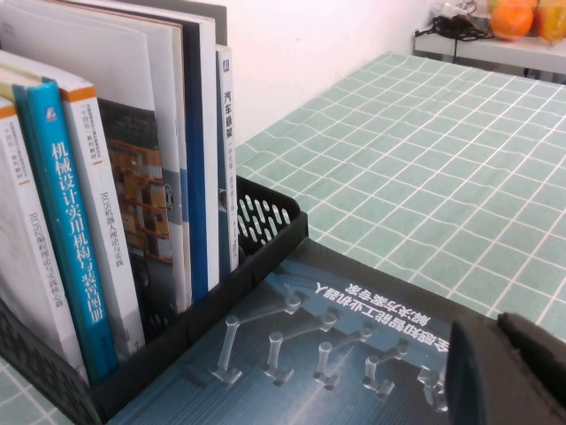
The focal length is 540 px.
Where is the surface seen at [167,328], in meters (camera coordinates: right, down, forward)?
(-0.091, 0.087, 0.420)

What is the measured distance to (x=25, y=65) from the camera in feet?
1.101

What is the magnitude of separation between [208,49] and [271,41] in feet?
1.650

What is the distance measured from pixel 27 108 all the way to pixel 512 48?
98.8 centimetres

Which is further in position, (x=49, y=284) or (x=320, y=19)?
(x=320, y=19)

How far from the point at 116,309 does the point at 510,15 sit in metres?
0.966

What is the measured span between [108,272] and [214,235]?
81 millimetres

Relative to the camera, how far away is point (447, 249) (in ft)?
2.044

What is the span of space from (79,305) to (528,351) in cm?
34.2

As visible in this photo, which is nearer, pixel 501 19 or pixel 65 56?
pixel 65 56

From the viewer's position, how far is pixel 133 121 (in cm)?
34.8

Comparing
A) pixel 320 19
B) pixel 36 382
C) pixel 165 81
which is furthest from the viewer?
pixel 320 19

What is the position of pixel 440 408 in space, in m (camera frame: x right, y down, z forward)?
(0.113, 0.138, 0.393)

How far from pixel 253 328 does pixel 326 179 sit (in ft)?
1.143

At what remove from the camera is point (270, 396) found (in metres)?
0.409

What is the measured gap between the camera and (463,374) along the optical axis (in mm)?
104

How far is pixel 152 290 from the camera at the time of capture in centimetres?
43.0

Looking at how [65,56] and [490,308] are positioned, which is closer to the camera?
[65,56]

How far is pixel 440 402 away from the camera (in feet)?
1.303

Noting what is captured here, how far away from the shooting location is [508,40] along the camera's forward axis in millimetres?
1077

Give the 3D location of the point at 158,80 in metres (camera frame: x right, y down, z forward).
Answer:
(-0.077, -0.084, 0.331)

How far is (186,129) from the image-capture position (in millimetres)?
357

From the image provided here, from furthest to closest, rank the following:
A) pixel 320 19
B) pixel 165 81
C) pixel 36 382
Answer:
1. pixel 320 19
2. pixel 36 382
3. pixel 165 81
